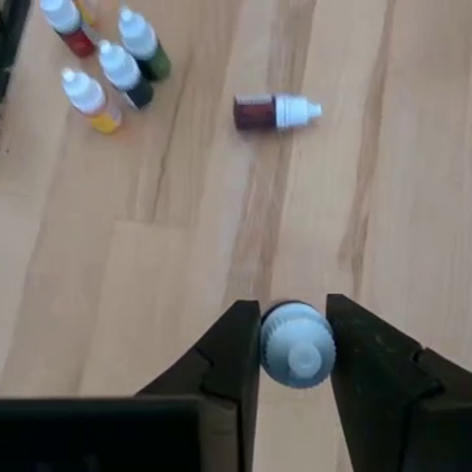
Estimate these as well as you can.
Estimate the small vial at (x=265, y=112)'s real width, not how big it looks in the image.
0.7 inches
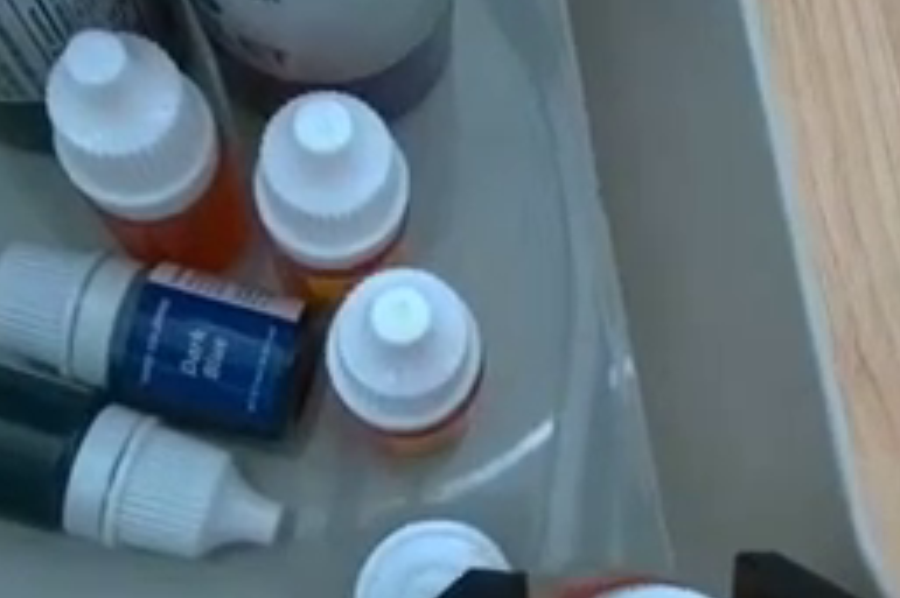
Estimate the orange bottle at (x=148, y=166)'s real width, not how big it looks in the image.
0.7 inches
